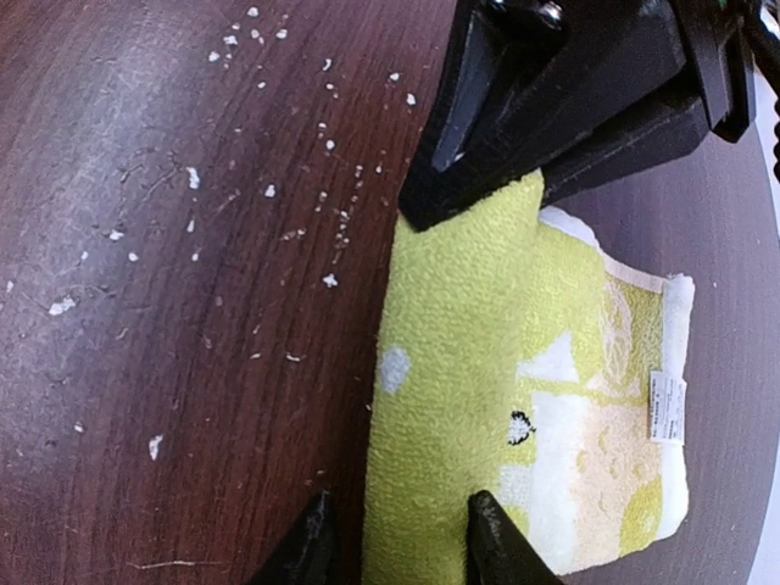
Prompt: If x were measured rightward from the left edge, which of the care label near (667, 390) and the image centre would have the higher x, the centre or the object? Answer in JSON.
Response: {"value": "the object"}

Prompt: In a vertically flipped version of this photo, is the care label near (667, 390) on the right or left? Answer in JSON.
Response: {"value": "right"}

